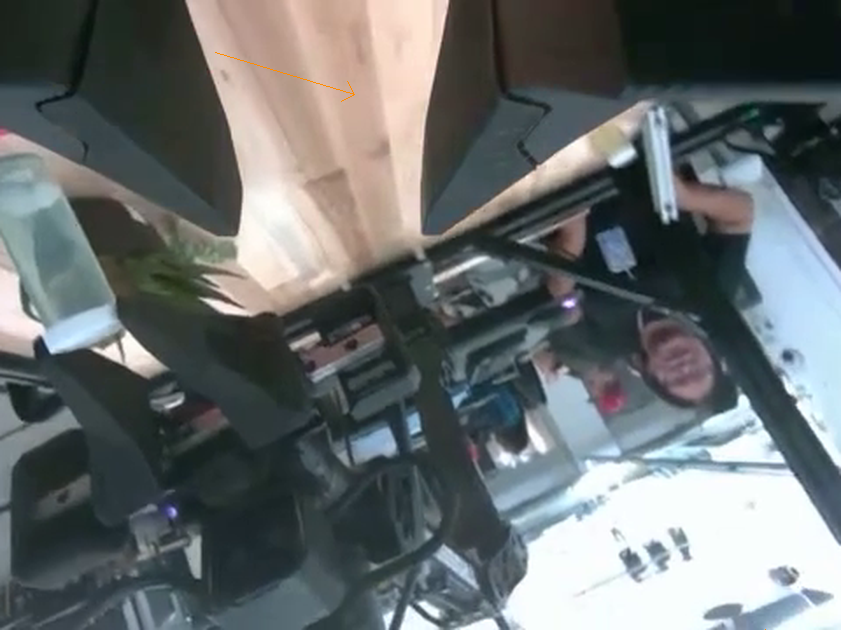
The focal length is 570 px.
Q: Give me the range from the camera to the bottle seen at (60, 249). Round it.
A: Roughly 18cm
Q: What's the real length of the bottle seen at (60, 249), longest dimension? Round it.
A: Roughly 7cm
